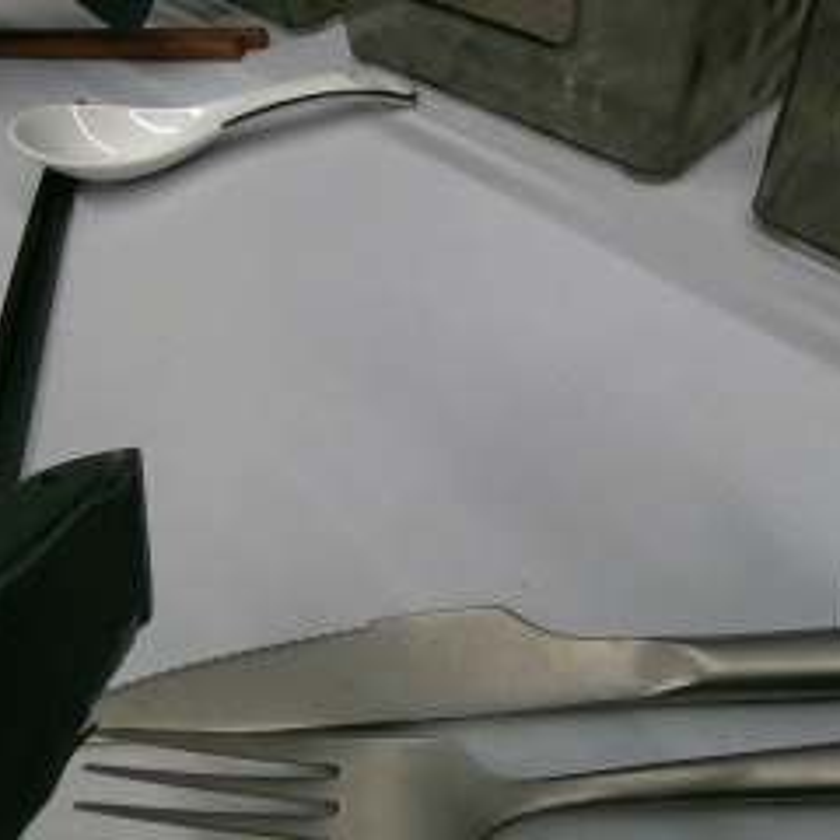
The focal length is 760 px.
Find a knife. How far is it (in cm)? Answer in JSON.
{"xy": [453, 663], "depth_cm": 13.9}
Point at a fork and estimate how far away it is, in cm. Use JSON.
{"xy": [400, 789], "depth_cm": 12.6}
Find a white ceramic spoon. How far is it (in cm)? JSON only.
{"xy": [96, 141], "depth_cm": 25.6}
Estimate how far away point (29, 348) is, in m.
0.208
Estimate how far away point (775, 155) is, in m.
0.191
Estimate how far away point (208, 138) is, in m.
0.254
